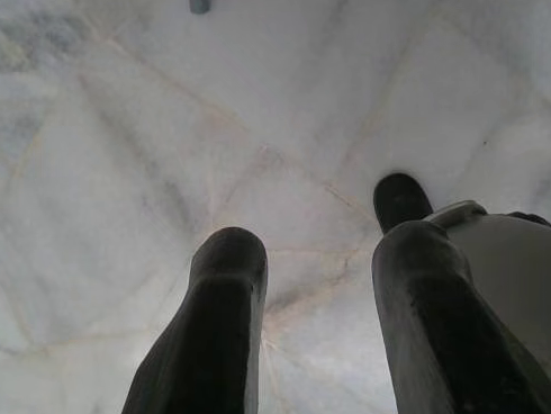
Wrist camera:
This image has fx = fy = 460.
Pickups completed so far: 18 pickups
Camera distance of the marble floor at <95, 132> in millimeters? Roughly is fine.
=> 658 millimetres
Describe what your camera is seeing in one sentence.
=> Two dark gripper fingers reach out over a pale, veined marble-like surface, with a rounded grey-white object and a dark rounded shape at the right.
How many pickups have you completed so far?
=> I have completed 18 pickups so far.
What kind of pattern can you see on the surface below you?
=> Marble-like veins and streaks
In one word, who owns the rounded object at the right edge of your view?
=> Unknown
